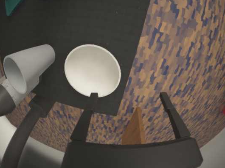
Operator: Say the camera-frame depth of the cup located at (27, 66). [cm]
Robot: 12.5 cm
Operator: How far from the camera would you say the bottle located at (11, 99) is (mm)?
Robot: 140 mm
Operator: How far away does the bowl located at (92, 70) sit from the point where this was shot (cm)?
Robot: 21.9 cm
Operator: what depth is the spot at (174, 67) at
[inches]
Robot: 37.8 in
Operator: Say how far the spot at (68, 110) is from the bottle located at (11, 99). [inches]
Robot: 59.2 in
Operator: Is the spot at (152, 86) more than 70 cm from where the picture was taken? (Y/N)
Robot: Y
